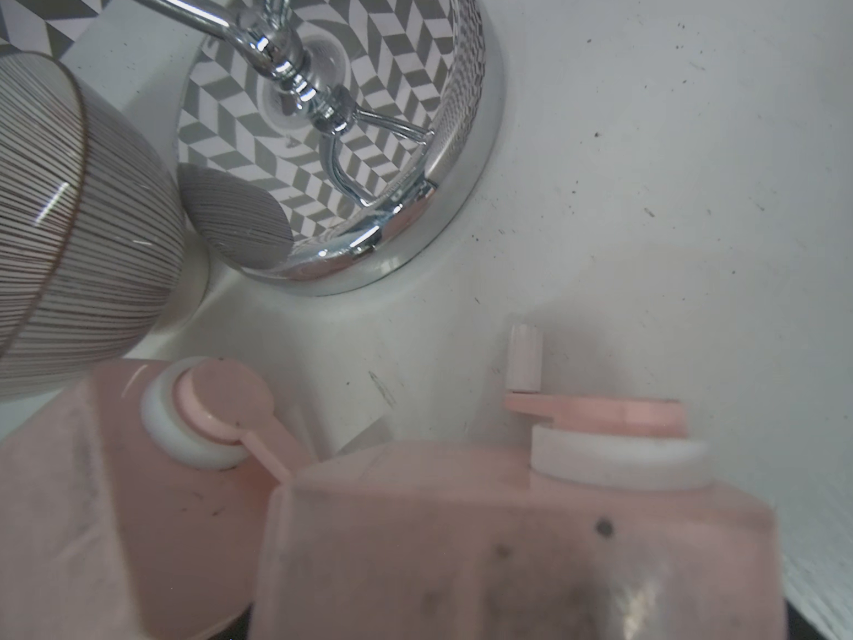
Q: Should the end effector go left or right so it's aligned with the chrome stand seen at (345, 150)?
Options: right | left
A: left
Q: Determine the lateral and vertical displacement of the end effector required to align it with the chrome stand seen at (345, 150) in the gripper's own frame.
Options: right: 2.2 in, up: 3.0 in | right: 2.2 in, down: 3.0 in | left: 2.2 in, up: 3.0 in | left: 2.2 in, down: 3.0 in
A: left: 2.2 in, up: 3.0 in
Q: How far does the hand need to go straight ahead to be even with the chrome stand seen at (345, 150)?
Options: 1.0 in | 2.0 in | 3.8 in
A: 3.8 in
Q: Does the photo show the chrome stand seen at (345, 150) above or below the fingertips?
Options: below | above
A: above
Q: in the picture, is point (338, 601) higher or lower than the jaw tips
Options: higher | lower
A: lower
